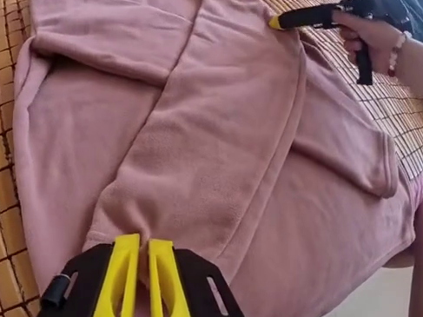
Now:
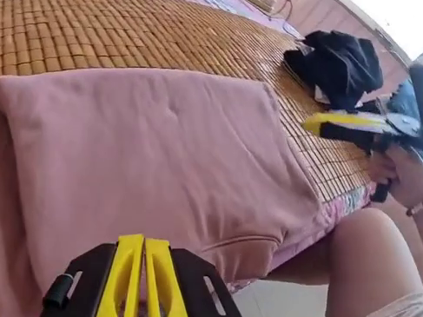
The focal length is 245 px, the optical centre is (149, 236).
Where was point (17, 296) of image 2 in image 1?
out of view
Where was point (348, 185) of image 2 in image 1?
out of view
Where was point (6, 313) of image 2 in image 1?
out of view
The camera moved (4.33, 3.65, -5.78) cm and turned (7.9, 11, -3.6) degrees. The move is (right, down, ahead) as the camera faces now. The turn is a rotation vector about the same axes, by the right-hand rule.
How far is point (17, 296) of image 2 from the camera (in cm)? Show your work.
In image 1: out of view, so can't triangulate
Depth by eye ≈ 20.4 cm
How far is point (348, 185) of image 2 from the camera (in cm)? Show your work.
In image 1: out of view, so can't triangulate
Depth by eye ≈ 47.7 cm
